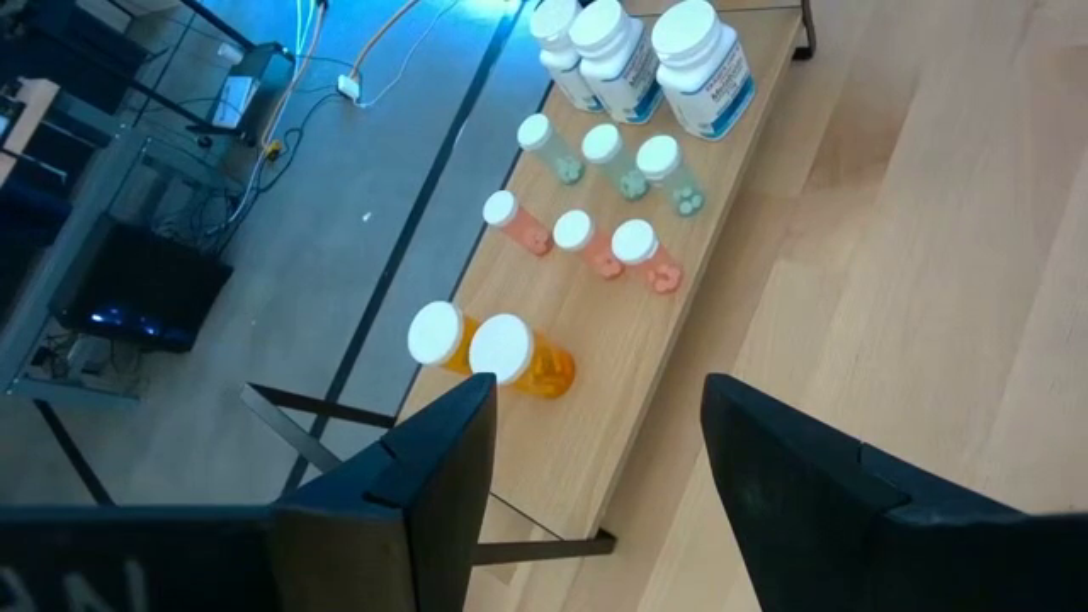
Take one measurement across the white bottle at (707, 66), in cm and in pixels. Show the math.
Real size ≈ 5.2 cm
Endpoints: (664, 89), (739, 50)
Size in pixels = √((739 − 664)² + (89 − 50)²) = 85 px
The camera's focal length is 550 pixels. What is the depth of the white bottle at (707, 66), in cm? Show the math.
Depth = focal length × real size ÷ size in pixels = 550 × 5.2 ÷ 85 = 33.6 cm
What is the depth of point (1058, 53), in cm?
33.8
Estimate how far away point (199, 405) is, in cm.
228.7
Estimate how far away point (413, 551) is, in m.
0.063
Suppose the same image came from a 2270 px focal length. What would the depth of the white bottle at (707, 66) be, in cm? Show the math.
Depth = focal length × real size ÷ size in pixels = 2270 × 5.2 ÷ 85 = 138.9 cm
